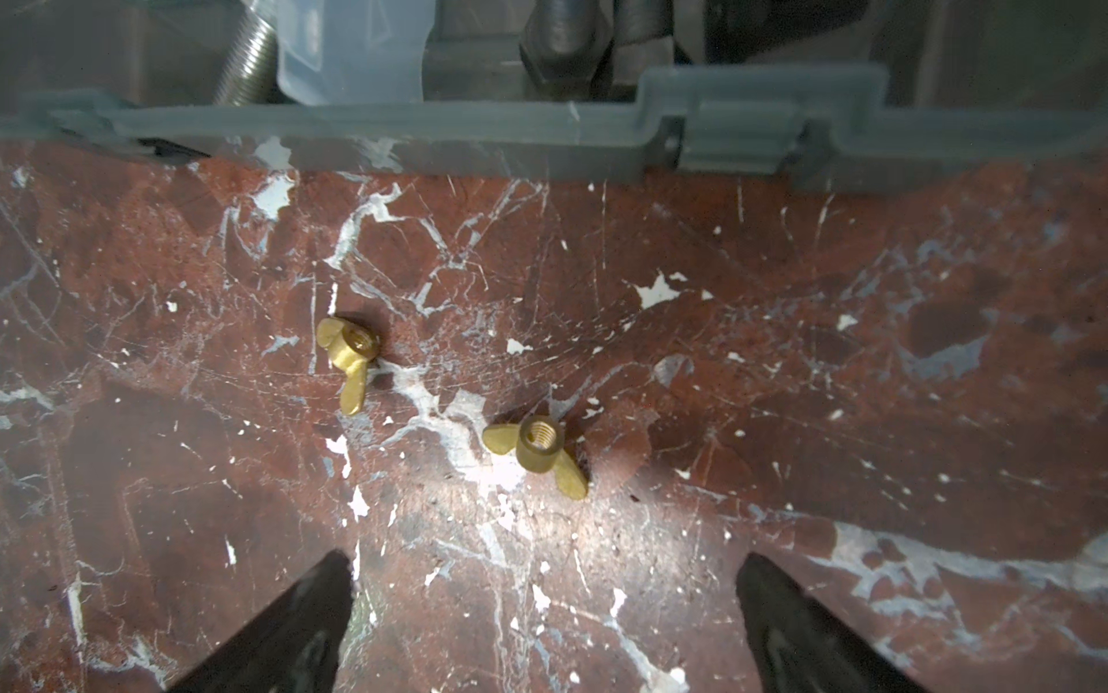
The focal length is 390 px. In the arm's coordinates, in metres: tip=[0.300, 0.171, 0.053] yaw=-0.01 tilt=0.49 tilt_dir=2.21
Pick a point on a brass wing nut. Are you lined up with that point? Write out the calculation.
Brass wing nut: pixel (536, 439)
Going straight down, the gripper lands at: (571, 500)
Offset right in the picture ~ -0.011 m
Offset up in the picture ~ 0.020 m
Picture right, in the arm's axes = (cos(yaw), sin(yaw)) = (cos(-0.01), sin(-0.01)) = (1.000, -0.010)
Picture up, in the arm's axes = (-sin(yaw), cos(yaw)) = (0.010, 1.000)
Move = offset right * picture right + offset up * picture up = -0.011 * (1.000, -0.010) + 0.020 * (0.010, 1.000) = (-0.011, 0.020) m
Goal = tip + move = (0.300, 0.171) + (-0.011, 0.020) = (0.289, 0.191) m
Length of the move = sqrt((-0.011)**2 + 0.020**2) = 0.023 m
Lined up (within 0.02 m)? 0.023 >= 0.02, so no
